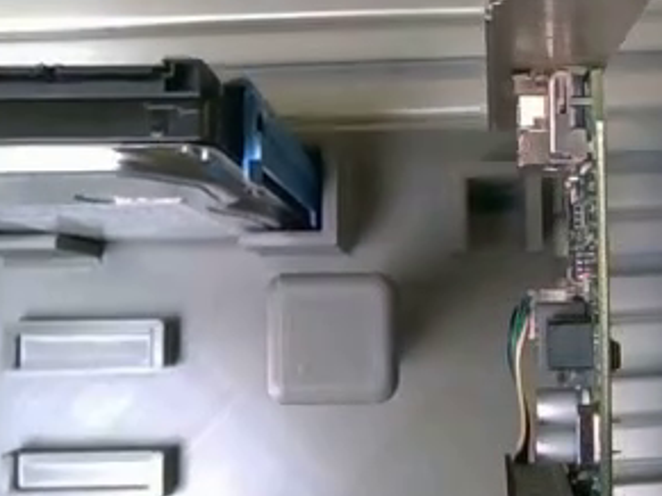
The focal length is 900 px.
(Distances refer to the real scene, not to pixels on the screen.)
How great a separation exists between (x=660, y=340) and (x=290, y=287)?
18.8cm

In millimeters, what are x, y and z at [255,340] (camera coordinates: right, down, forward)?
(-27, 34, 343)

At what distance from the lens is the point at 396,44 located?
35.4 centimetres

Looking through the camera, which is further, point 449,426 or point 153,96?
point 449,426

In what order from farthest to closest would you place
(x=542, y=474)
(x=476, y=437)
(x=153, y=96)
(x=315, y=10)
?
(x=315, y=10)
(x=476, y=437)
(x=153, y=96)
(x=542, y=474)

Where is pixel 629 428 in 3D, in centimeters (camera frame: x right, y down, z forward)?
(11.4, 7.0, 33.0)

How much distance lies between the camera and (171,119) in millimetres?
198

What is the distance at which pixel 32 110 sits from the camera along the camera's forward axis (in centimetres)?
20.1

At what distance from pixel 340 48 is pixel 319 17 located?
0.050 feet

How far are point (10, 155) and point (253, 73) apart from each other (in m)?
0.17

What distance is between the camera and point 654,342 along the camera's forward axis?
331 millimetres

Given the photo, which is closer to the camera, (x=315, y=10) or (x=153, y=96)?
(x=153, y=96)

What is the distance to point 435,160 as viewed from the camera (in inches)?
13.57

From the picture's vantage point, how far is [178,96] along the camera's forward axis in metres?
0.20

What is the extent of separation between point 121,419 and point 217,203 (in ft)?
0.42

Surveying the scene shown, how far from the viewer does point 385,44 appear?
0.35 metres

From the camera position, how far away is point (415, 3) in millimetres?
355

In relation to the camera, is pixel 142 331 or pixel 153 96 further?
pixel 142 331

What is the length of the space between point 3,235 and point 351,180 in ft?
0.40

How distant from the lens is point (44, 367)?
34.3cm

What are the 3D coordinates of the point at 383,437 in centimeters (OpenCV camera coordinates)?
(2.0, 7.1, 33.7)

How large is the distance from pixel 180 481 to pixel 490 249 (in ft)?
0.47

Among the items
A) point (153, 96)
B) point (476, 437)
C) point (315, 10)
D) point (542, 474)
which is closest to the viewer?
point (542, 474)
